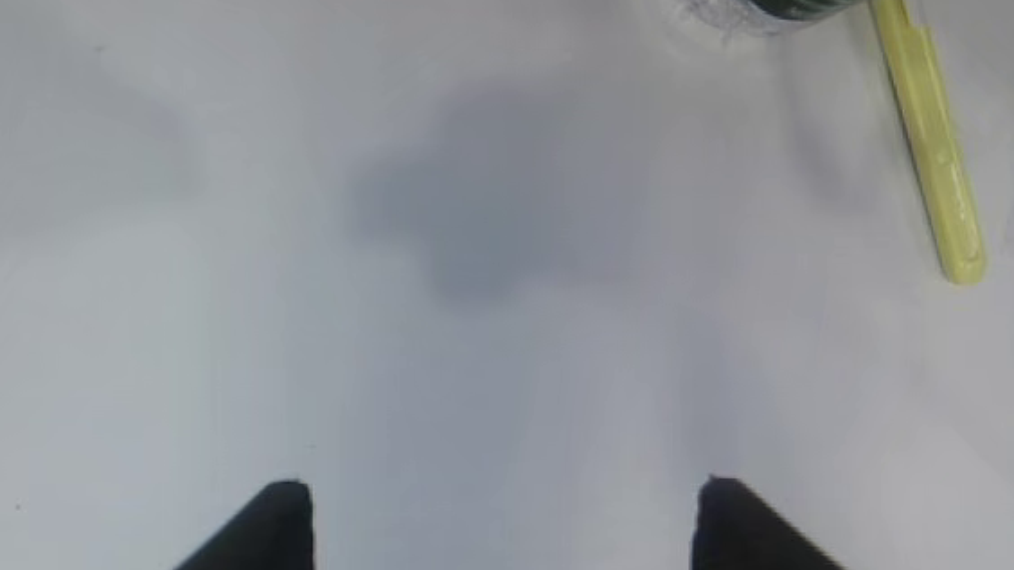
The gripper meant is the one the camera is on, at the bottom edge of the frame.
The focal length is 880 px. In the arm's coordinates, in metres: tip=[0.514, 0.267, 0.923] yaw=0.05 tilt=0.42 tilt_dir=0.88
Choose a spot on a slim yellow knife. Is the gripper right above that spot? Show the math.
Slim yellow knife: at (910, 51)
Going straight down, the gripper lands at: (357, 391)
Offset right in the picture ≈ 0.179 m
Offset up in the picture ≈ 0.107 m
Picture right, in the arm's axes = (cos(yaw), sin(yaw)) = (cos(0.05), sin(0.05)) = (0.999, 0.050)
Picture up, in the arm's axes = (-sin(yaw), cos(yaw)) = (-0.050, 0.999)
Move = offset right * picture right + offset up * picture up = 0.179 * (0.999, 0.050) + 0.107 * (-0.050, 0.999) = (0.173, 0.116) m
Target = tip + move = (0.514, 0.267) + (0.173, 0.116) = (0.687, 0.383) m
Distance to move = sqrt(0.173^2 + 0.116^2) = 0.208 m
Lined up (within 0.02 m)? 0.208 >= 0.02, so no
